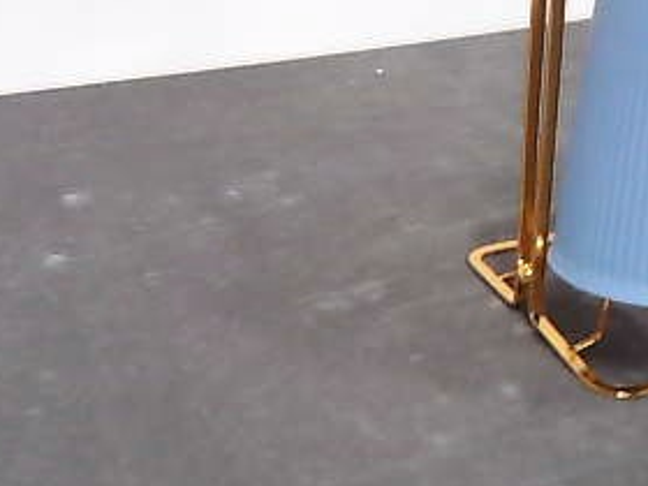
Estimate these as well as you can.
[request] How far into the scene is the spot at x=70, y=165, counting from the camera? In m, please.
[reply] 0.590 m.
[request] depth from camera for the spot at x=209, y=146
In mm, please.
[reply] 608 mm.
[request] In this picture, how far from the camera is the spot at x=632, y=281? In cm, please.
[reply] 33.8 cm.
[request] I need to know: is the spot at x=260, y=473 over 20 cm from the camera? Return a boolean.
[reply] True
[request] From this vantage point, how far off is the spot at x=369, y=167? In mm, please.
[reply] 573 mm.
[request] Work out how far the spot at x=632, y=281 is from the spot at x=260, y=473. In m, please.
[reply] 0.136 m.
